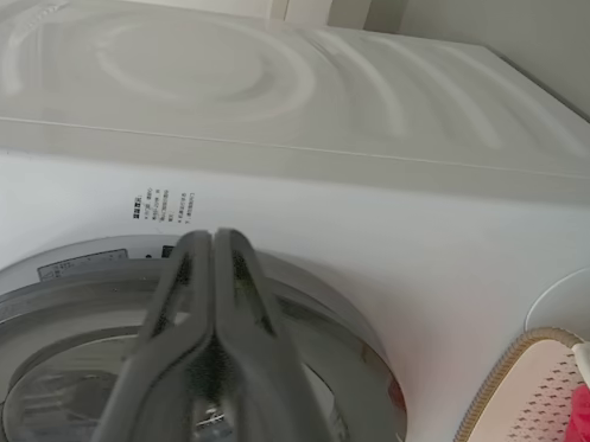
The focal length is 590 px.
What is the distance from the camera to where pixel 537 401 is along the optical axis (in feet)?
2.063

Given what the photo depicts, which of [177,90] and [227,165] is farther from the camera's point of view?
[177,90]

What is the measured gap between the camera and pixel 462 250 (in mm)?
530

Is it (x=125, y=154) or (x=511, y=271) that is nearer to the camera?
(x=125, y=154)

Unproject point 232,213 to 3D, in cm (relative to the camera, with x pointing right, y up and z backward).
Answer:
(-5.1, 0.6, -46.7)

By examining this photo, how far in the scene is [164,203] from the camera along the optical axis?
0.454 m

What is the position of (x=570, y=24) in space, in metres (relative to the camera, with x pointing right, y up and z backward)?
(0.331, 0.241, -0.762)

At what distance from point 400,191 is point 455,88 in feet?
0.951

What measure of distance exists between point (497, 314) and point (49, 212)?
0.415m

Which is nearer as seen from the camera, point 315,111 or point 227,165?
point 227,165

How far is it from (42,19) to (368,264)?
1.597 feet

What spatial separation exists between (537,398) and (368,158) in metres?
0.308

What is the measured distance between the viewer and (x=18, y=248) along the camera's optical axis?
45.7 centimetres

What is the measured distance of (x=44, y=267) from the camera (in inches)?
18.24

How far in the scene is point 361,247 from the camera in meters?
0.510

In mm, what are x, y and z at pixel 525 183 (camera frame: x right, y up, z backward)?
(193, 33, -534)

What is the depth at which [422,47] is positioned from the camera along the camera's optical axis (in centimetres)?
87.2

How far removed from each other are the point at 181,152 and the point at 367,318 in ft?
0.759

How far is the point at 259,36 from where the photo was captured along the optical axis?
0.773 meters

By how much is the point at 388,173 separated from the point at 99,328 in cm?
28.2

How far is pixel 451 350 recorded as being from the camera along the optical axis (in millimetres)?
598
